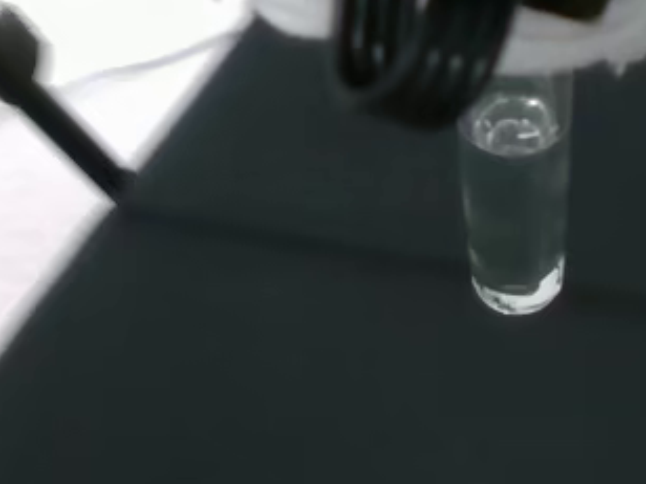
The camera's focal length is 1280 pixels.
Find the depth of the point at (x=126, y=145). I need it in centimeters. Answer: Roughly 164.8 centimeters
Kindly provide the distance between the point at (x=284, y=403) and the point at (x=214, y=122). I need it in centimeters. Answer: Roughly 19.1 centimeters
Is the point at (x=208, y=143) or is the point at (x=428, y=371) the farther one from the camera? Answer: The point at (x=208, y=143)
